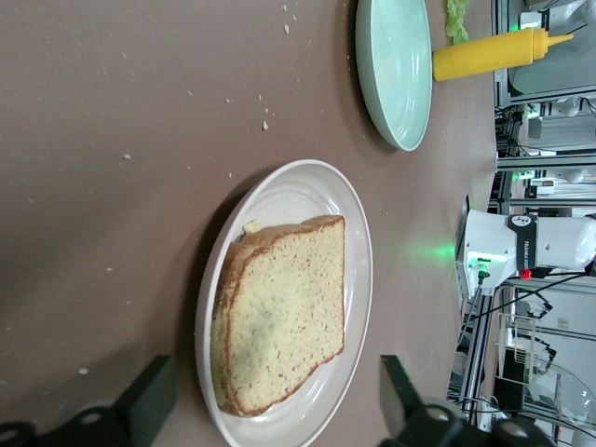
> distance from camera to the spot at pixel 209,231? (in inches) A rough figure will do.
8
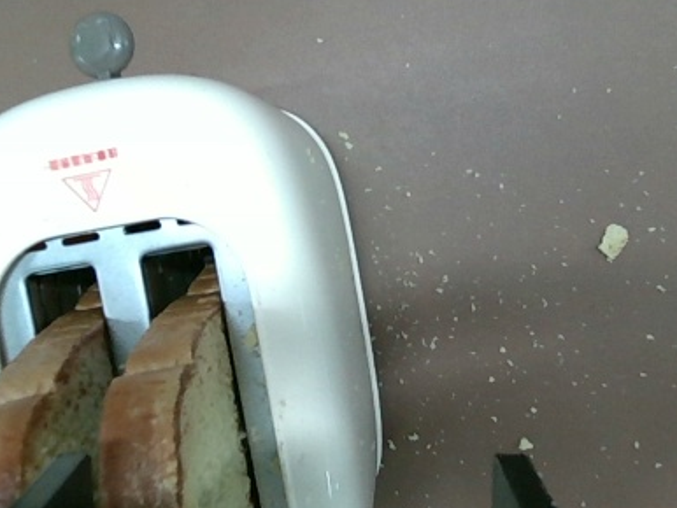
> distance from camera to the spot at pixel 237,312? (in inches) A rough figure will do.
9
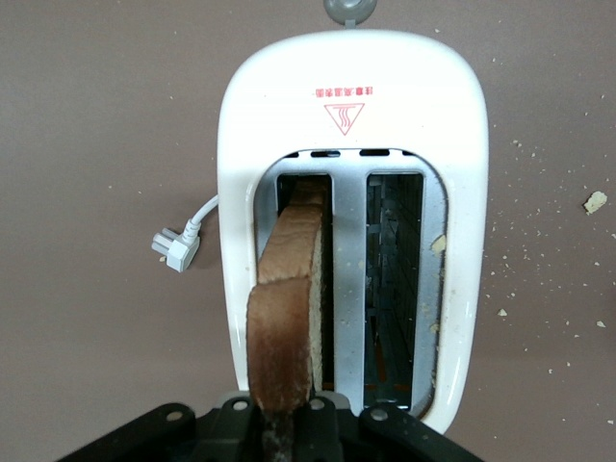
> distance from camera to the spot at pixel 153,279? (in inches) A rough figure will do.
15
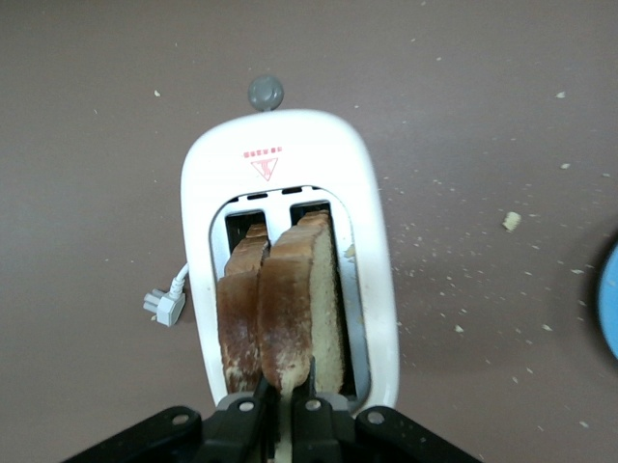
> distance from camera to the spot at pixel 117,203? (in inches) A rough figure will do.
16
